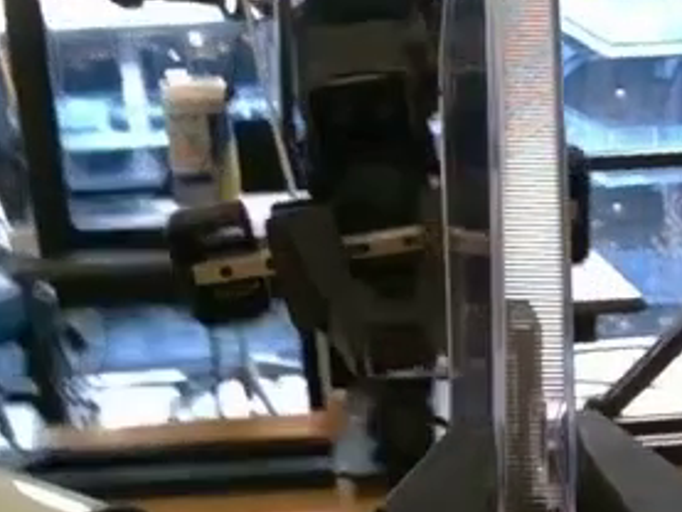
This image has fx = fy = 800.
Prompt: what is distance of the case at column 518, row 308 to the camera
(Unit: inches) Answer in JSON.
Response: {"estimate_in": 4.0}

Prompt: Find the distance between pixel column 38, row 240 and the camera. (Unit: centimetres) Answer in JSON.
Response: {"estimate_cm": 107.2}

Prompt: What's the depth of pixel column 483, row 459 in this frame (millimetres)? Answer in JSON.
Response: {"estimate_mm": 87}

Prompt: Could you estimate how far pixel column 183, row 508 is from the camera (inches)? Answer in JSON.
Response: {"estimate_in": 26.2}

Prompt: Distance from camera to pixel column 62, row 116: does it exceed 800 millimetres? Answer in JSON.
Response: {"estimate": true}

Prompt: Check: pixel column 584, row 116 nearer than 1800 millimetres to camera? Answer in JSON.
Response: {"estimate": false}

